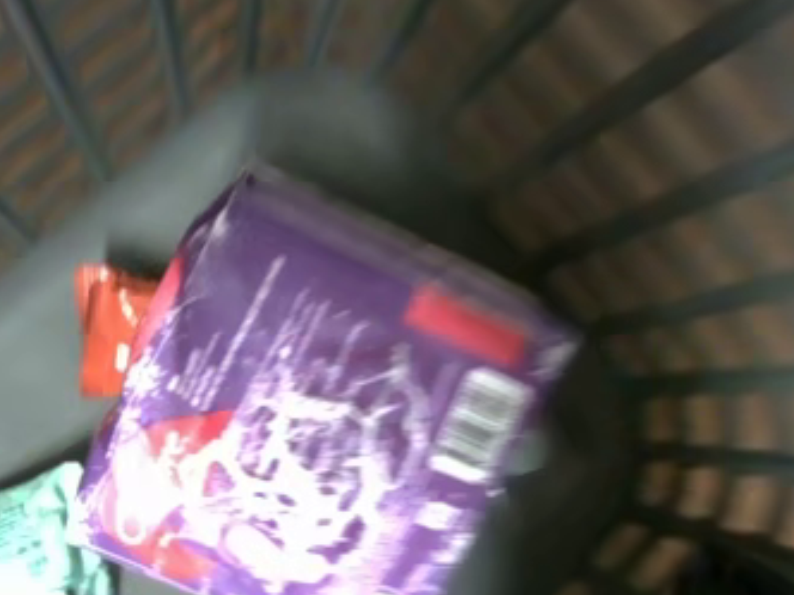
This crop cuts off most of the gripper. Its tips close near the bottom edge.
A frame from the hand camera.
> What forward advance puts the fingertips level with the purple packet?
0.125 metres forward.
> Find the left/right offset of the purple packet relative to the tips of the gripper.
Estimate: 0.015 metres right.
